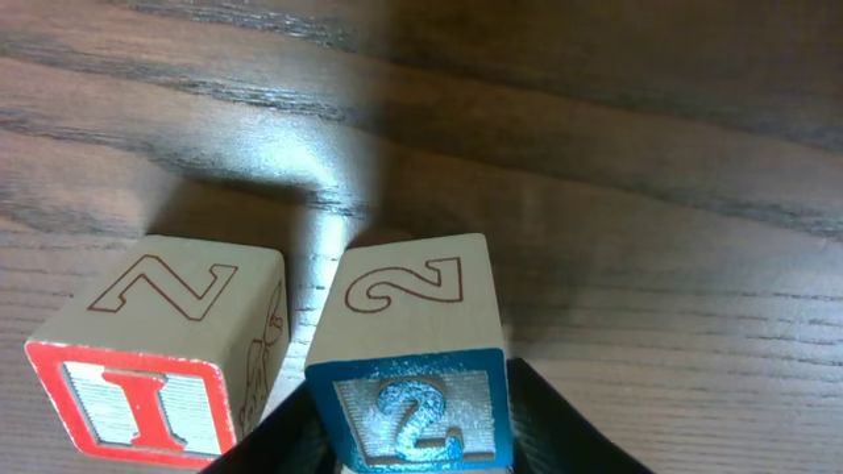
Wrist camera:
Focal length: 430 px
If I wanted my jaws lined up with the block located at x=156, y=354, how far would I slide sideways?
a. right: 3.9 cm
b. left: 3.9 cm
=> b.
